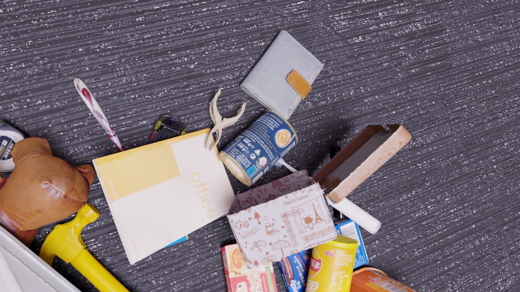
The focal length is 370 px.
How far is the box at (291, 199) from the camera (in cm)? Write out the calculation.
Opposite edges: (232, 231), (410, 136)
Real size ≈ 29.5 cm
Size in pixels = √((410 − 232)² + (231 − 136)²) = 202 px
Depth = focal length × real size ÷ size in pixels = 370 × 29.5 ÷ 202 = 54.0 cm
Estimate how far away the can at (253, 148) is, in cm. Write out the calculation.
Opposite edges: (232, 174), (290, 124)
Real size ≈ 12.5 cm
Size in pixels = √((290 − 232)² + (174 − 124)²) = 77 px
Depth = focal length × real size ÷ size in pixels = 370 × 12.5 ÷ 77 = 60.1 cm
